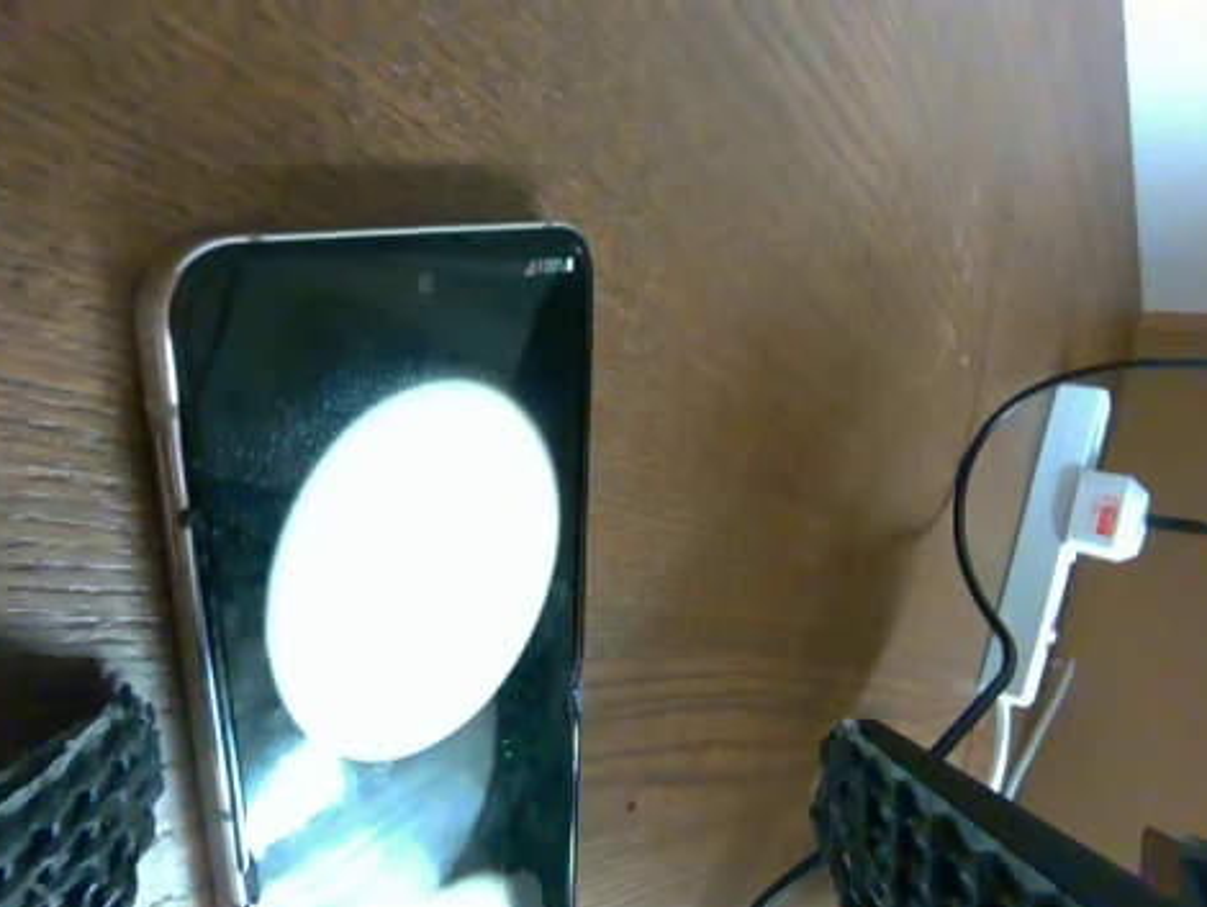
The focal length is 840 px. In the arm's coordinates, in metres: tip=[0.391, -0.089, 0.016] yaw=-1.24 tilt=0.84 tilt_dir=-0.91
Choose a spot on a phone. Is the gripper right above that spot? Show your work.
Phone: pixel (365, 358)
Going straight down, the gripper lands at: (346, 681)
Gap right in the image ≈ 0.004 m
Gap up in the image ≈ 0.044 m
Image right, in the arm's axes = (cos(yaw), sin(yaw)) = (cos(-1.24), sin(-1.24)) = (0.325, -0.946)
Image up, in the arm's axes = (-sin(yaw), cos(yaw)) = (0.946, 0.325)
Move = gap right × image right + gap up × image up = 0.004 × (0.325, -0.946) + 0.044 × (0.946, 0.325) = (0.043, 0.011) m
Target = tip + move = (0.391, -0.089) + (0.043, 0.011) = (0.434, -0.078) m
Distance to move = √(0.043² + 0.011²) = 0.044 m
Lined up (within 0.02 m)? 0.044 ≥ 0.02, so no
